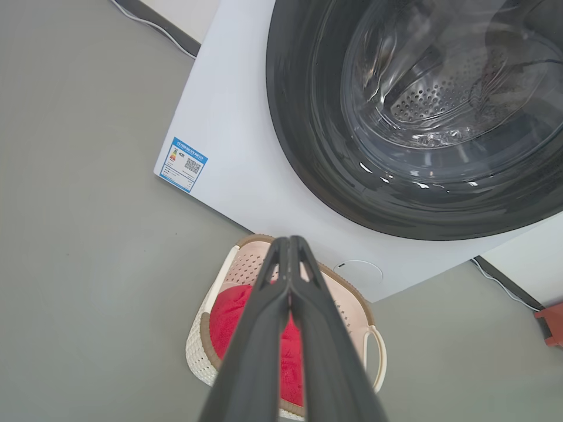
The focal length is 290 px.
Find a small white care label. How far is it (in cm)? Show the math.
Location: (186, 160)
Endpoints: (167, 157), (199, 174)
Size in the image = sqrt((199 - 167)^2 + (174 - 157)^2) = 36 px
Actual size: about 6.6 cm
Distance from the camera = focal length * actual size / size in the image = 290 * 6.6 / 36 = 53.2 cm
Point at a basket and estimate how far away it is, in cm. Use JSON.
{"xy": [202, 355], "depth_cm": 35.4}
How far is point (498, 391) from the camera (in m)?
0.811
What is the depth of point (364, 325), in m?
0.514
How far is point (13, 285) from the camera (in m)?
0.374
